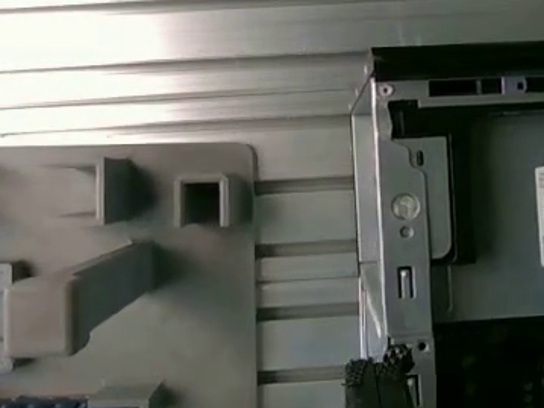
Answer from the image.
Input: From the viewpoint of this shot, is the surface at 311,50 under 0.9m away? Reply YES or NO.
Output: YES
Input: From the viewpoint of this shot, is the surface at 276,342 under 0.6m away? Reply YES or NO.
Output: YES
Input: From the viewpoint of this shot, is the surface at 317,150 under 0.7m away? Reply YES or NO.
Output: YES
